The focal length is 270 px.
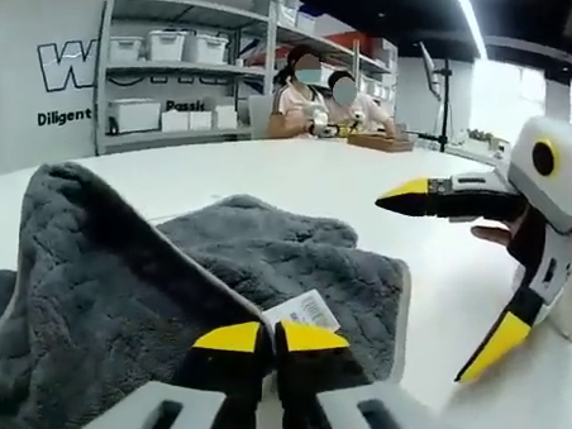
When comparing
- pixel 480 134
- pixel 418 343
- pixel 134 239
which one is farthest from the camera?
pixel 480 134

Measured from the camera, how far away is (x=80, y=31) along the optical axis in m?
1.404

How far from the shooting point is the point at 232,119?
250.2 centimetres

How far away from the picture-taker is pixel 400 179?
2.072 ft

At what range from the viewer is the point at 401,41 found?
4.446 m

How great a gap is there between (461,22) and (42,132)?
19.171 ft

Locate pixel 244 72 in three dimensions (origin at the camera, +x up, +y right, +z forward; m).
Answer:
(1.319, -0.368, 2.223)

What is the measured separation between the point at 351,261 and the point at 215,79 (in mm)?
2960

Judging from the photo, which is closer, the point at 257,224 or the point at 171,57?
the point at 257,224

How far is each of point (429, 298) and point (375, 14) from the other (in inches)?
189.51

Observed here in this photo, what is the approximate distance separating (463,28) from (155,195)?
535.1 centimetres

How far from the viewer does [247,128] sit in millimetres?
2433

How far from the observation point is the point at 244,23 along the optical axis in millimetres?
2219

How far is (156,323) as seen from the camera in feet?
0.397

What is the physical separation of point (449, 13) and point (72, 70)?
16.489 ft

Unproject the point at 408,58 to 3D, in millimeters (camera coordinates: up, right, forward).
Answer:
(3494, 2871, 4903)

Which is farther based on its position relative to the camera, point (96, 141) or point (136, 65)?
point (96, 141)

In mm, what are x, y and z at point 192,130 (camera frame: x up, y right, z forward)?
(719, -797, 2128)

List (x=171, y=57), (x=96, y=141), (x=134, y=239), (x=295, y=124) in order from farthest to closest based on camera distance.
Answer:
(x=96, y=141) → (x=171, y=57) → (x=295, y=124) → (x=134, y=239)

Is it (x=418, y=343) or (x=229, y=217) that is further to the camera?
(x=229, y=217)

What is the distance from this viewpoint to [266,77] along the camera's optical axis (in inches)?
89.48

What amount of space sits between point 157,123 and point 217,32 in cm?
133.3

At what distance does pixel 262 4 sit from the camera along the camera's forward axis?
2269 millimetres
